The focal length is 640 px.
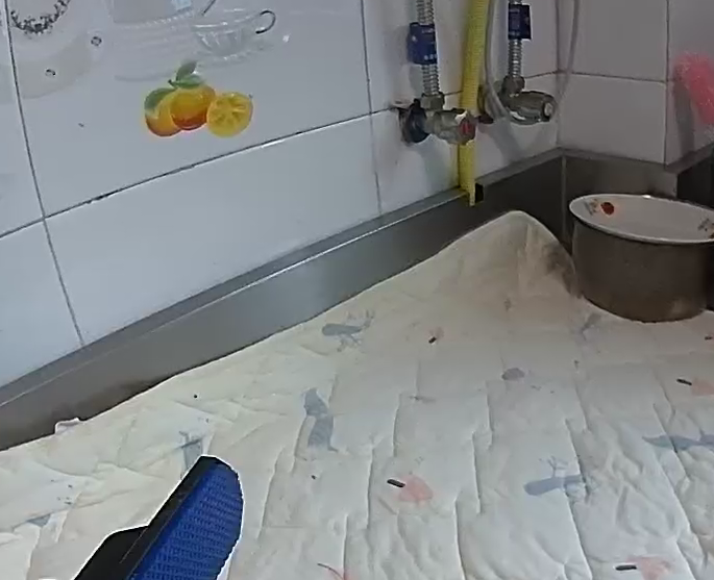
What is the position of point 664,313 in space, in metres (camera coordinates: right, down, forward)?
(0.310, 0.025, 0.600)

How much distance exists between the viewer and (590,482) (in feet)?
1.406

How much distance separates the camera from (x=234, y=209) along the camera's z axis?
0.549 metres

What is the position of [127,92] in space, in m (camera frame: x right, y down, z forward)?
(-0.182, -0.147, 0.457)

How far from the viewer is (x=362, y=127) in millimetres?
615

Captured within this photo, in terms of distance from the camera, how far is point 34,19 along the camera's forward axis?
391 mm

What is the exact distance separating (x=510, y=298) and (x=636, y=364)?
0.602ft

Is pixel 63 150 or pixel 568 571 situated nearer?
pixel 568 571

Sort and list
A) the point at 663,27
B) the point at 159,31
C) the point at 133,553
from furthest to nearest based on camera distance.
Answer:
1. the point at 663,27
2. the point at 159,31
3. the point at 133,553

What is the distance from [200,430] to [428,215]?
322mm

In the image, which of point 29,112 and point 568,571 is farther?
point 29,112

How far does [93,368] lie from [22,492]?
113 mm

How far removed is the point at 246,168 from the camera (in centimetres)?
54.6

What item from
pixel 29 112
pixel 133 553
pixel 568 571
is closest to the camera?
pixel 133 553

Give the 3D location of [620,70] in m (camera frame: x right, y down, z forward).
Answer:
(0.317, -0.276, 0.714)

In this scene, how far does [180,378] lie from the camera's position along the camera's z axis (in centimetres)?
51.5

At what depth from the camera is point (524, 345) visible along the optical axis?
61.0 centimetres

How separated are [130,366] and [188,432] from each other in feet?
0.243

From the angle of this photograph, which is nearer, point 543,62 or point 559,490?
point 559,490

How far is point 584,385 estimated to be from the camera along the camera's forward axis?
53.2cm

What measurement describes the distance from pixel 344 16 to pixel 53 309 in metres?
0.360

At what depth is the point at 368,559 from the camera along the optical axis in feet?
1.319

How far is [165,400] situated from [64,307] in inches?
4.33
